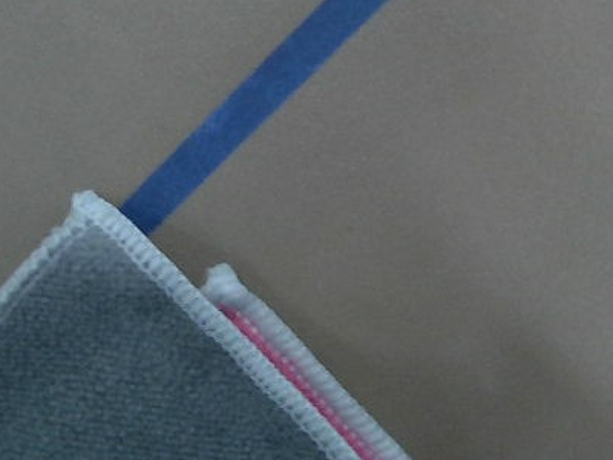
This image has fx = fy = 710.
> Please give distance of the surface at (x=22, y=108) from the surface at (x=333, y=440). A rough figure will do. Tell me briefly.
About 4 inches.
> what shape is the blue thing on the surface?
long, straight, narrow strip
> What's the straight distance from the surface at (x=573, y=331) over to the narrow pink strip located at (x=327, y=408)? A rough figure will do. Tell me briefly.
Roughly 2 inches in a straight line.
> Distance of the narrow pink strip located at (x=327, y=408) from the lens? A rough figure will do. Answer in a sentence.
Its depth is about 7 inches.
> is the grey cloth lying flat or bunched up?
The visible part is lying flat and smooth.
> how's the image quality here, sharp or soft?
It's a bit soft and grainy, with dull lighting.
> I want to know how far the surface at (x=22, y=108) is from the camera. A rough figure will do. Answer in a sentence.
The camera is 7 inches from the surface at (x=22, y=108).
